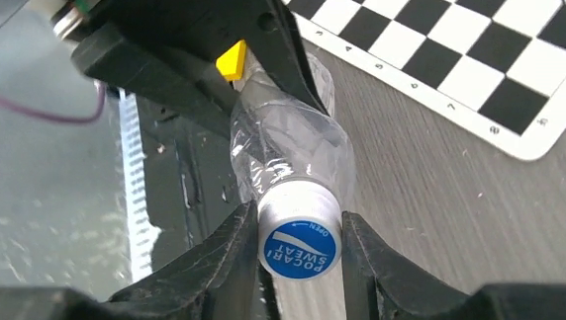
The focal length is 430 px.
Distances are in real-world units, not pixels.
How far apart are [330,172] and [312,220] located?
0.040m

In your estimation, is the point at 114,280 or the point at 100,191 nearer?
the point at 114,280

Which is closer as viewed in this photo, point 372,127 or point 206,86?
point 206,86

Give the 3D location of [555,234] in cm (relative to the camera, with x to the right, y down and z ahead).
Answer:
(18.1, 5.0, 27.1)

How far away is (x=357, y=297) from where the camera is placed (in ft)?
0.307

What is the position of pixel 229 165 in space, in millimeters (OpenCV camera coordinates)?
(-49, 5, 402)

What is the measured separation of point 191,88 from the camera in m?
0.187

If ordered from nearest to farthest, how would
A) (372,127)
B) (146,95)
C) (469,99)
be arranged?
(146,95)
(469,99)
(372,127)

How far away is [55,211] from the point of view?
0.475 m

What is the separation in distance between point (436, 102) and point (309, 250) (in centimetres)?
23.5

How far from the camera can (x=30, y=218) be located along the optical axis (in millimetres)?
489

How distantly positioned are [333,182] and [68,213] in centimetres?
38.6

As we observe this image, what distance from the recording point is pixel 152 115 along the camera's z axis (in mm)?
457

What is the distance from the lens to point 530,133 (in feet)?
0.973

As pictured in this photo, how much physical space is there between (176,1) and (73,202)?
14.39 inches

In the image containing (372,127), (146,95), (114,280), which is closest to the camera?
(146,95)

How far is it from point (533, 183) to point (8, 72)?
0.651 meters

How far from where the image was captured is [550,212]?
0.906ft

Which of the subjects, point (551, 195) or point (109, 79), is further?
point (551, 195)

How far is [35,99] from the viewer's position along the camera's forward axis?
1.838 feet

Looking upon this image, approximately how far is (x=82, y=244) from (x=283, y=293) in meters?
0.229

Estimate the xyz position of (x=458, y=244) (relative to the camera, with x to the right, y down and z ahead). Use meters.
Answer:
(0.125, 0.060, 0.295)

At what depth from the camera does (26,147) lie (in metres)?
0.535
